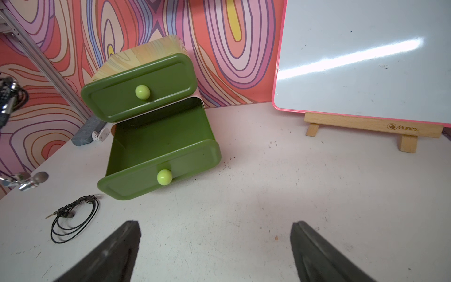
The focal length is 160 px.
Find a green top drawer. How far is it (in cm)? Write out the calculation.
Pixel: (168, 75)
Opposite edges: (89, 107), (194, 71)
Size in the image = sqrt((194 - 89)^2 + (107 - 71)^2) = 111 px
Actual size ≈ 20.2 cm
Depth = focal length * actual size / size in the image = 160 * 20.2 / 111 = 29.1 cm
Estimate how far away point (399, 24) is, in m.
0.265
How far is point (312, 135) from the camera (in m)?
0.372
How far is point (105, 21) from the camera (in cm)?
49.5
